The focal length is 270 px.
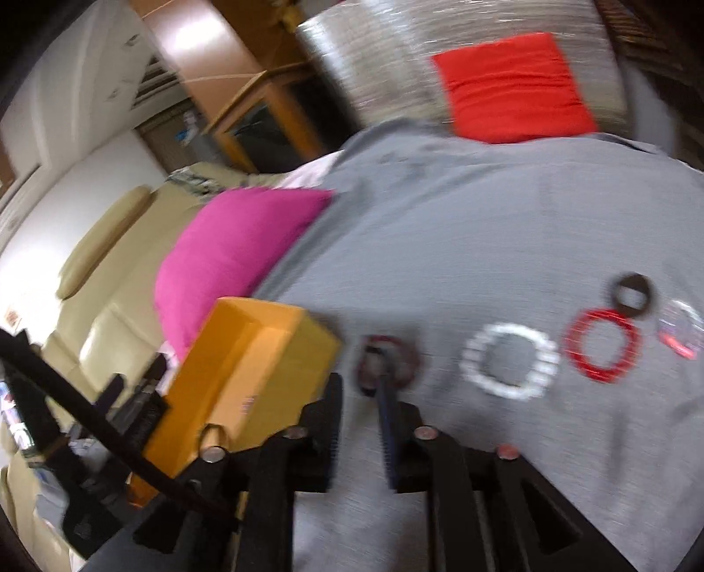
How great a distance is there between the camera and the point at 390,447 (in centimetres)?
7.0

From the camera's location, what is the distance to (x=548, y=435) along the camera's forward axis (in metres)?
0.125

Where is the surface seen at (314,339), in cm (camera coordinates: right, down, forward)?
(-3.6, 2.5, 23.3)

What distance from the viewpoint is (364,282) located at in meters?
0.325

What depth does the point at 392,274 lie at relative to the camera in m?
0.308

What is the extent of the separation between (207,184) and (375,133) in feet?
2.149

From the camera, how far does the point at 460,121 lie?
21.26 inches

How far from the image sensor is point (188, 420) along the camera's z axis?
31.1cm

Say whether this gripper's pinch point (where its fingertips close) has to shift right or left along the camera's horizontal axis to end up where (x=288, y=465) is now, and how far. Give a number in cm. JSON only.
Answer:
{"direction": "left", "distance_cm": 2.0}

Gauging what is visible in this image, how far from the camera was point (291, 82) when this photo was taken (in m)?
0.666

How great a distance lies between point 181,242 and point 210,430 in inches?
16.67

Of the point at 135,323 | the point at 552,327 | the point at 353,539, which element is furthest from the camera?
the point at 135,323

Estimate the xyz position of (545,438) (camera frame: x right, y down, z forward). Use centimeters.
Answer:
(11.8, 8.0, 12.5)

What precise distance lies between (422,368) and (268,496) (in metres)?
0.178

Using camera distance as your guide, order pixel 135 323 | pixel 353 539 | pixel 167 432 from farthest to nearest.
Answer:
pixel 135 323 > pixel 167 432 > pixel 353 539

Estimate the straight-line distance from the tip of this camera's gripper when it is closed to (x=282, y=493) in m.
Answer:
0.080

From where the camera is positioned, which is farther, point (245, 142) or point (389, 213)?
point (245, 142)

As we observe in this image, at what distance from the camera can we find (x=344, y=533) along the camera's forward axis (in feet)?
0.476

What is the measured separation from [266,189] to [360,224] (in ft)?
0.704

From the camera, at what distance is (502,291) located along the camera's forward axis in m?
0.214

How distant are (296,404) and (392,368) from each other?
8.9cm

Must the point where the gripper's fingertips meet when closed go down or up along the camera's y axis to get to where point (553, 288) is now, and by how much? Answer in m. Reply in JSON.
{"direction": "up", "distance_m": 0.055}

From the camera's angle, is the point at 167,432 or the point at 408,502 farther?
the point at 167,432

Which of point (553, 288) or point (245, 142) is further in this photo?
point (245, 142)

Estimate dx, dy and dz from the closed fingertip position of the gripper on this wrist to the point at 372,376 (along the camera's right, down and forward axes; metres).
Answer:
(0.013, 0.021, 0.101)

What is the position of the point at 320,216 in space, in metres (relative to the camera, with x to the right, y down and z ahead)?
(-0.066, -0.169, 0.463)

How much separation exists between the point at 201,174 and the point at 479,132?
954 mm
